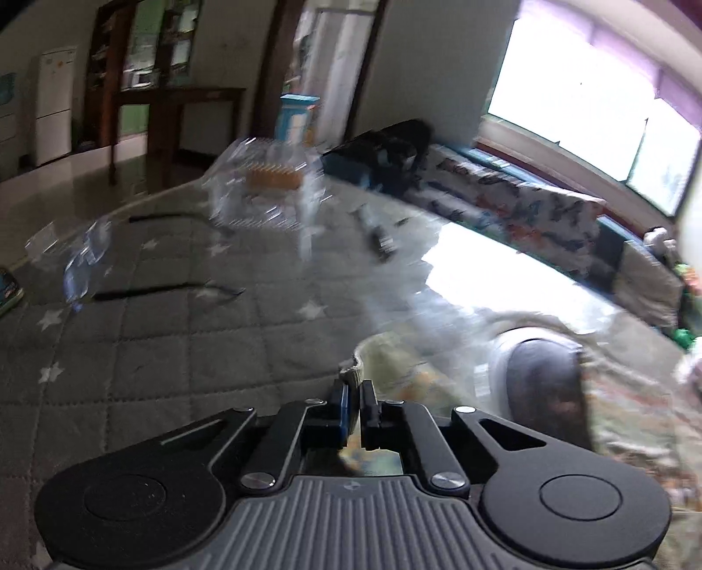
Say the depth of the spot at (146, 183). Answer: 7.3 feet
does the spot at (238, 87) exceed 3.8 feet in distance from the camera
Return a boolean. Answer: true
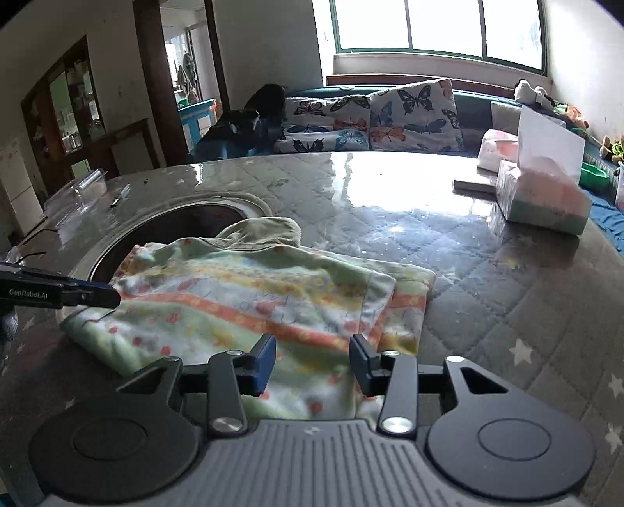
Say the depth of the spot at (389, 77). Answer: 5.8 feet
does the spot at (187, 94) exceed 4 feet in distance from the camera
Return a boolean. Answer: true
